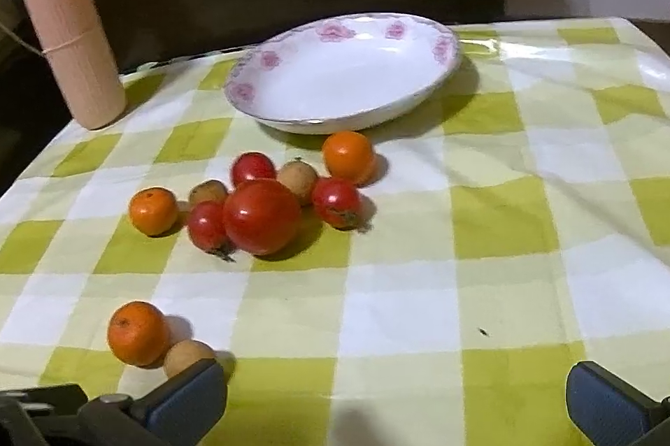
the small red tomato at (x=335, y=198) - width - 27 mm.
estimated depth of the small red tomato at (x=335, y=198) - 289 mm.
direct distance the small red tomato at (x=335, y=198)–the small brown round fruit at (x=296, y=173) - 34 mm.
